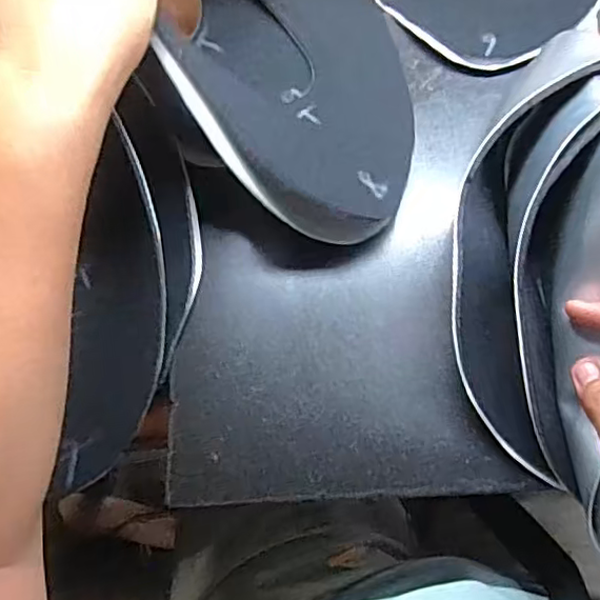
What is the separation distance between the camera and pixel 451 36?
0.415m

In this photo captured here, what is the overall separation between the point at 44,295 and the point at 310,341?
15.5 centimetres

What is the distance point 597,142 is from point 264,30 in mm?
235

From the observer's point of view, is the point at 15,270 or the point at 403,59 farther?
the point at 403,59

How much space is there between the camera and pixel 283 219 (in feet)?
1.165

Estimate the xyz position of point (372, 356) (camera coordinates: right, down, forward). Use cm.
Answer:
(4.5, 3.4, 37.2)

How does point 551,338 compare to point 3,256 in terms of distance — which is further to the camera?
point 551,338

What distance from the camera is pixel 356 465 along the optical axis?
1.165 feet

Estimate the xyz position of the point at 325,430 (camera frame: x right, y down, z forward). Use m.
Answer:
(0.017, 0.075, 0.362)

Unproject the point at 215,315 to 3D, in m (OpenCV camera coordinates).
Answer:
(-0.049, 0.009, 0.385)

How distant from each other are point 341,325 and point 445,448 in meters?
0.095

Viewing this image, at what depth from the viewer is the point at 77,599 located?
0.938 meters

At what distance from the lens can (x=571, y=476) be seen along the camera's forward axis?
32.4cm

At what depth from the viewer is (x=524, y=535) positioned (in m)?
0.455

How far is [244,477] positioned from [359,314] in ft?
0.380

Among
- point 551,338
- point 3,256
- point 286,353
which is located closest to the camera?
point 3,256

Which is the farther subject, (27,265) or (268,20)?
(268,20)

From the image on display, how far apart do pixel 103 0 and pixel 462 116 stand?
237 millimetres

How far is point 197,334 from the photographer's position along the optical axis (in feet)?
1.253

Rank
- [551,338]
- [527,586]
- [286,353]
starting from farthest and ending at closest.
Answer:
[527,586] > [286,353] > [551,338]

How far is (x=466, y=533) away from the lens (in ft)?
1.675

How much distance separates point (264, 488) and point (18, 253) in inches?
7.10

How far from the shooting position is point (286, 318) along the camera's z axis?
38.3 centimetres
